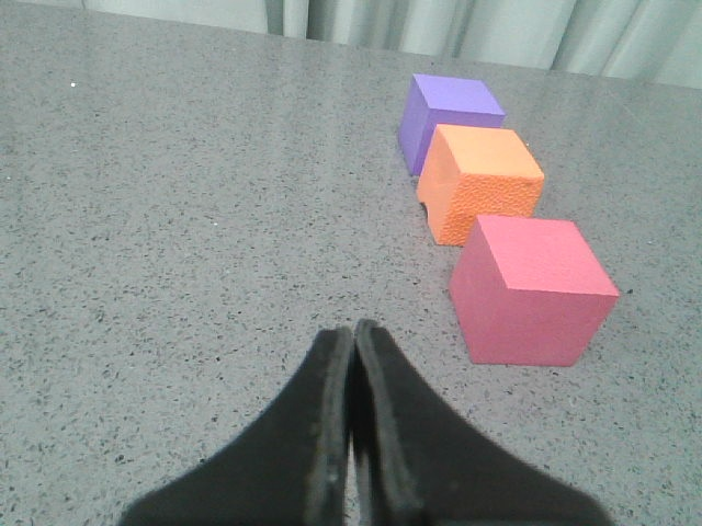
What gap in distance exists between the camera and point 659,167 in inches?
20.44

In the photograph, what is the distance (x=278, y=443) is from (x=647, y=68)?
775mm

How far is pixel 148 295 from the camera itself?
0.302 m

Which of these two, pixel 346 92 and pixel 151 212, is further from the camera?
pixel 346 92

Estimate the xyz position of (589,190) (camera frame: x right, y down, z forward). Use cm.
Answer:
(20.4, -4.3, 46.6)

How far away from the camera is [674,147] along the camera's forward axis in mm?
559

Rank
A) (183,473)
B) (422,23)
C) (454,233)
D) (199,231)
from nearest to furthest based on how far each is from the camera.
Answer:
(183,473), (199,231), (454,233), (422,23)

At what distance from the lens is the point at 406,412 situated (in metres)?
0.077

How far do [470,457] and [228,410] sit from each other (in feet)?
0.691

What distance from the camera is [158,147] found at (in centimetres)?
41.3

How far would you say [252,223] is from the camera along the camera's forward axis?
363 millimetres

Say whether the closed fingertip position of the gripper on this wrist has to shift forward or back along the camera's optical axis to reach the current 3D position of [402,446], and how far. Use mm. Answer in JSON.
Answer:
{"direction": "back", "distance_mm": 48}

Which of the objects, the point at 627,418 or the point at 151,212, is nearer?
the point at 627,418

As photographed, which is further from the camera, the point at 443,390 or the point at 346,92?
the point at 346,92

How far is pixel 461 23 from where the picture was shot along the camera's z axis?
0.662 metres

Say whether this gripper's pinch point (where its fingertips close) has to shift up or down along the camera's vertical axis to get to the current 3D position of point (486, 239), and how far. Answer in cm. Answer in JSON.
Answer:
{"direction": "up", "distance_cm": 3.4}

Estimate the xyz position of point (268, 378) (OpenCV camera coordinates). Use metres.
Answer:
(-0.042, 0.069, 0.272)

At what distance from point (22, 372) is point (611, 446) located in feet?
0.943

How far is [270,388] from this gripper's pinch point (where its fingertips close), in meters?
0.161

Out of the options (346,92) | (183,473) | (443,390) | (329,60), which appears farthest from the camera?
(329,60)

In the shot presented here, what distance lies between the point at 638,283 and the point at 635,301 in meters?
0.022

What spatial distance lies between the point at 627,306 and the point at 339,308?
193 mm

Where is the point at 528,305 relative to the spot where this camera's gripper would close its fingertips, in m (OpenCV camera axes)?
(0.089, 0.000, 0.156)

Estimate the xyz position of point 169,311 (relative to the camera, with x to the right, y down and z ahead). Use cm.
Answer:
(-9.9, 3.9, 29.4)

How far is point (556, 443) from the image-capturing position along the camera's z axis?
0.886 feet

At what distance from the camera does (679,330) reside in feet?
1.140

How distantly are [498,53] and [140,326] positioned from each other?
0.552m
